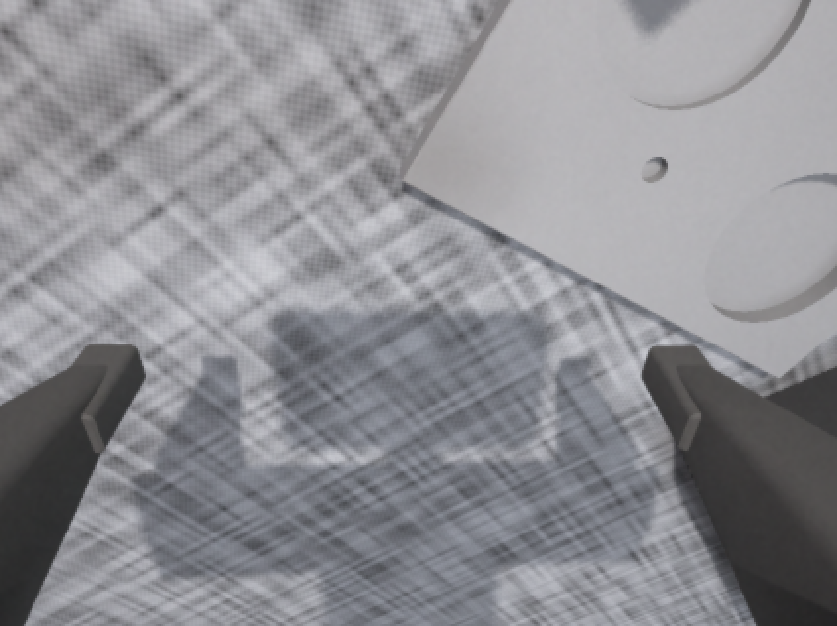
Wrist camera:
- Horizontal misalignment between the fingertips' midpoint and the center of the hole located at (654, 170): 0.07 meters
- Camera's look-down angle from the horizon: 54°
